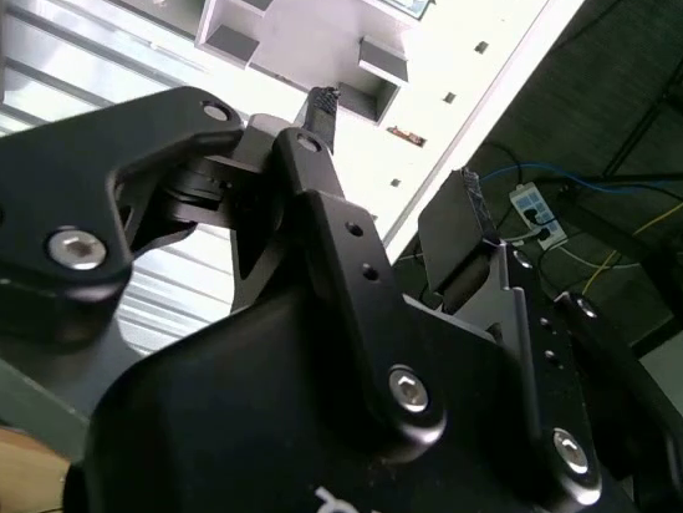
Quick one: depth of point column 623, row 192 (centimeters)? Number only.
127.1
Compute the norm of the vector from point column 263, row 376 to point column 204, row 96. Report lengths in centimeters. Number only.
7.0
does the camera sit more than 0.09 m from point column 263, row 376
no
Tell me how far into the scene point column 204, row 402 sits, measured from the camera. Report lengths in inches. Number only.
2.4
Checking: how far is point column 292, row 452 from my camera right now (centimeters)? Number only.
6.3
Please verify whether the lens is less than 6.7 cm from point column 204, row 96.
no
